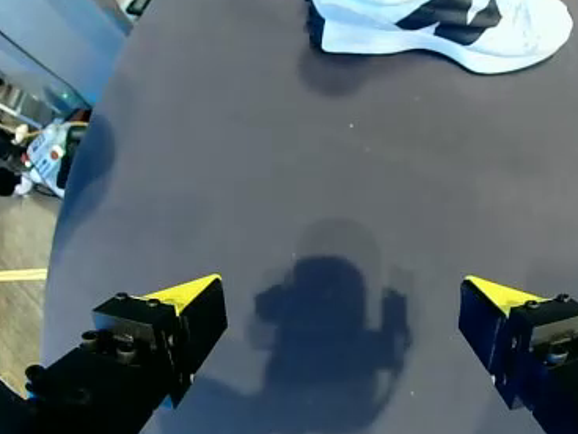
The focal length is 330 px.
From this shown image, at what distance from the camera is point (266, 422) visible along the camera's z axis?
0.274m

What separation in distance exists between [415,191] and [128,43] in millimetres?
379

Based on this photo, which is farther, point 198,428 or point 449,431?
point 198,428

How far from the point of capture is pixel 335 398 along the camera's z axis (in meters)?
0.267

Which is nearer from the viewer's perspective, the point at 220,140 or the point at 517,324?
the point at 517,324

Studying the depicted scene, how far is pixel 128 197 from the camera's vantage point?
31.7 cm

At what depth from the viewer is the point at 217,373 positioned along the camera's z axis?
0.286 m

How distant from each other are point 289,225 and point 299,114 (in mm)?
103

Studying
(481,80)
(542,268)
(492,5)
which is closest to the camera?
(492,5)

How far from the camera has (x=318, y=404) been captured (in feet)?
0.881

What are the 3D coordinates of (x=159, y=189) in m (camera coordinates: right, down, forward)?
(-0.130, -0.023, 0.311)

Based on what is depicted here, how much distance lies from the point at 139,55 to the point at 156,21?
0.052m

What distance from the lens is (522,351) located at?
6.2 centimetres

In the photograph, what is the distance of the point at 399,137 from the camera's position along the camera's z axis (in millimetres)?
278

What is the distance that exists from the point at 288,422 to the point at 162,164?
275 mm

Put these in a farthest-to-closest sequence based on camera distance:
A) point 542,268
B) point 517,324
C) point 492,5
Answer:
1. point 542,268
2. point 492,5
3. point 517,324

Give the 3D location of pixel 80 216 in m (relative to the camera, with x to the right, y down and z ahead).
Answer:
(-0.240, 0.010, 0.326)

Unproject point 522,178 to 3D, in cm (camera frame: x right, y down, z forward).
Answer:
(21.8, -2.9, 25.4)

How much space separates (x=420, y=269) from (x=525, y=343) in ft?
0.697

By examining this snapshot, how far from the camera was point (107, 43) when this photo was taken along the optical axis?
0.588 meters

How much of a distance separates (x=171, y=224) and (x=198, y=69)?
0.161 metres

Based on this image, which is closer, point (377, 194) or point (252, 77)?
point (377, 194)

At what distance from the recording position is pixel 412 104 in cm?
27.8
